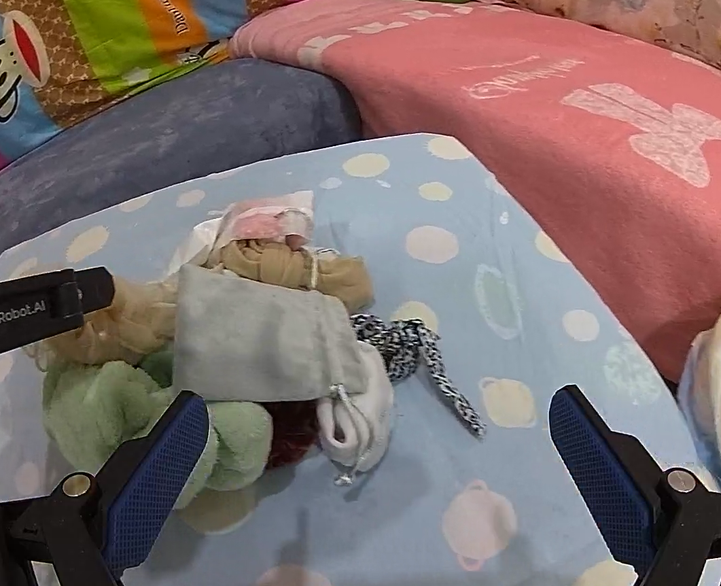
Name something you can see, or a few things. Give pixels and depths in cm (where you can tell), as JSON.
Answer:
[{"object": "pink couch cover", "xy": [685, 202], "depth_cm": 31.8}, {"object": "black-and-white cord", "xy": [418, 353]}]

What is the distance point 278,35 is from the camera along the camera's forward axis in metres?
0.790

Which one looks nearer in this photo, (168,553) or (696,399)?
(168,553)

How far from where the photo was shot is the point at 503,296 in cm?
31.0

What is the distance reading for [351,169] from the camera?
0.448 m

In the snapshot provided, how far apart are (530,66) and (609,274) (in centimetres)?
35.1

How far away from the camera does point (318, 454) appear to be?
0.794 feet

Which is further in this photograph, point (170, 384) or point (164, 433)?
point (170, 384)

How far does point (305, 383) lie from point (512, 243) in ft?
0.768

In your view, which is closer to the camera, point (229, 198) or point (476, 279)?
point (476, 279)

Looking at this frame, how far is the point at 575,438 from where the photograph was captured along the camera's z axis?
91mm

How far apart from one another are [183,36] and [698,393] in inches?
42.37

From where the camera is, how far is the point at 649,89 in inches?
19.30

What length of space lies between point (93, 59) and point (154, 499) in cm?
95.1

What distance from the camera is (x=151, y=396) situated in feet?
0.608

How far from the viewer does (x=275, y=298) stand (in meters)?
0.225

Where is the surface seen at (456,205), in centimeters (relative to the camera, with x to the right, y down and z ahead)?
(9.1, -8.3, 38.9)

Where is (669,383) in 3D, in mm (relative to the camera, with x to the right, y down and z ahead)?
(371, 114, 402)
